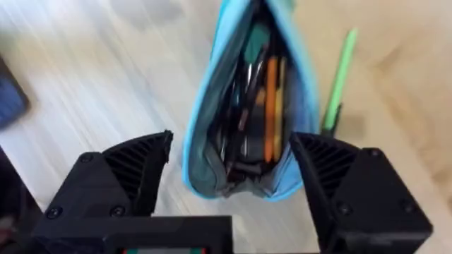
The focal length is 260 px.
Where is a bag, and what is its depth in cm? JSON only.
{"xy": [275, 186], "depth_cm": 28.2}
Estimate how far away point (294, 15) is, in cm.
30.6
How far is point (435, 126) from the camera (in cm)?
30.0
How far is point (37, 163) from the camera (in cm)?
35.3
